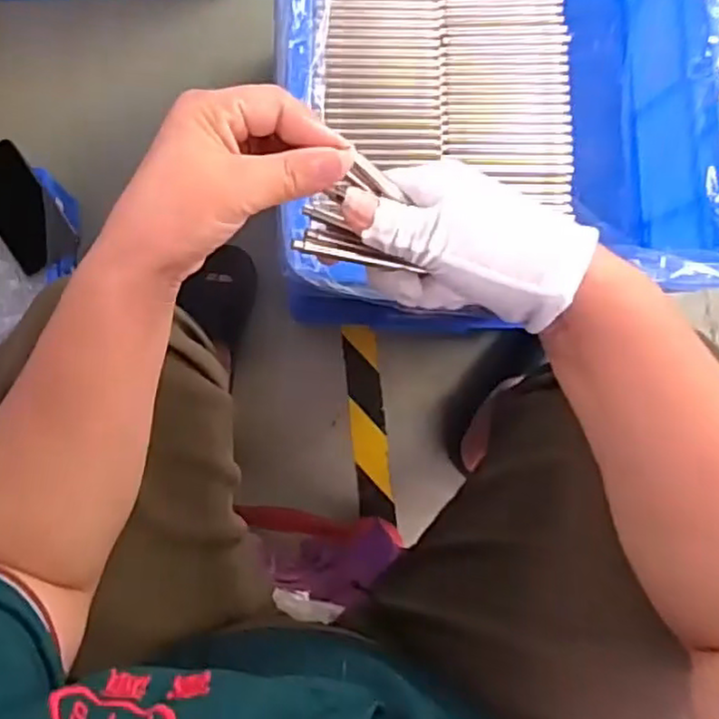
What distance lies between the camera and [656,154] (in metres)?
0.552

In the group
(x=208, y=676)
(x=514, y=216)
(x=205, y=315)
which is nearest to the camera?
(x=208, y=676)

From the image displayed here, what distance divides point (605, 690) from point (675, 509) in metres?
0.124

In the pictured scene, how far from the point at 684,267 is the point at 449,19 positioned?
244 mm

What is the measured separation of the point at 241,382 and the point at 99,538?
19.04 inches

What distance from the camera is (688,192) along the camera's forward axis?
52.0 centimetres

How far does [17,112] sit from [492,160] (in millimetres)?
737

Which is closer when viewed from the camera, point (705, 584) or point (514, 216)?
point (514, 216)

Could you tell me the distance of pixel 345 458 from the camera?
2.823ft

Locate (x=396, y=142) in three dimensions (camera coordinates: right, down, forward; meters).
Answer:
(0.025, -0.163, 0.490)

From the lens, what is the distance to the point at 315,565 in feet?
2.040

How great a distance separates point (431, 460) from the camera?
86.5cm

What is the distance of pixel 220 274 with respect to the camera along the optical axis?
793 mm

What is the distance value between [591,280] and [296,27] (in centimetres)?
27.0

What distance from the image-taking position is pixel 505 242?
0.316 metres

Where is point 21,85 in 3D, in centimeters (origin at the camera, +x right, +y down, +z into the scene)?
(-49.4, -40.1, 85.3)

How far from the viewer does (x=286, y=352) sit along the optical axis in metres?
0.851

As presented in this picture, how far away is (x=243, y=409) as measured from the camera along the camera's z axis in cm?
85.0

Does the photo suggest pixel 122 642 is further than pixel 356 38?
No

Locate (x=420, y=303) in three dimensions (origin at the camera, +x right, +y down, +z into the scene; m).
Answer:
(0.028, -0.032, 0.360)

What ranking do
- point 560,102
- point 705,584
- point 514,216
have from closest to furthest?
1. point 514,216
2. point 705,584
3. point 560,102

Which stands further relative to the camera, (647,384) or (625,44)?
(625,44)

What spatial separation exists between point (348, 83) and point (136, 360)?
0.281 metres
